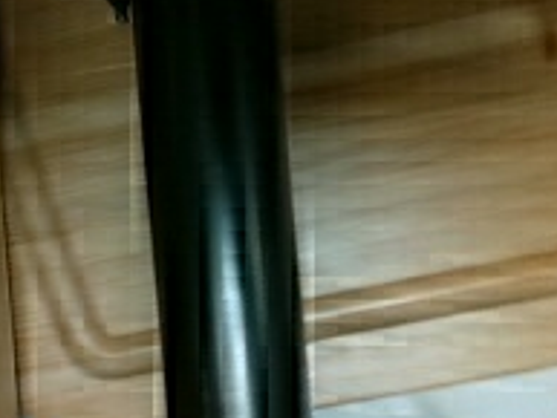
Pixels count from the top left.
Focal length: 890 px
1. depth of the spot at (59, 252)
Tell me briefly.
Relative to the camera, the spot at (59, 252) sits at a depth of 0.195 metres.
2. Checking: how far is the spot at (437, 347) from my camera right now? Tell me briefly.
Looking through the camera, the spot at (437, 347) is about 0.197 metres away.
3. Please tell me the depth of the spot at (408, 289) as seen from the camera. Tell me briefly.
The camera sees the spot at (408, 289) at a depth of 0.196 metres.
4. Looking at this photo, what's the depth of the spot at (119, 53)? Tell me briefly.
Along the camera's viewing axis, the spot at (119, 53) is 0.194 metres out.
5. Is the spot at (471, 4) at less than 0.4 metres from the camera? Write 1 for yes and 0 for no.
1
